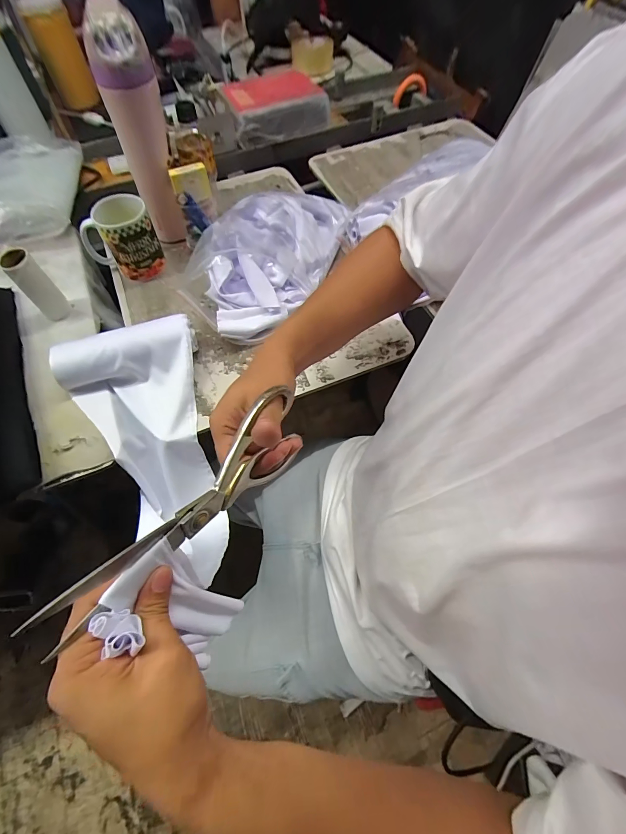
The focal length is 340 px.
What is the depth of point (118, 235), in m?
0.518
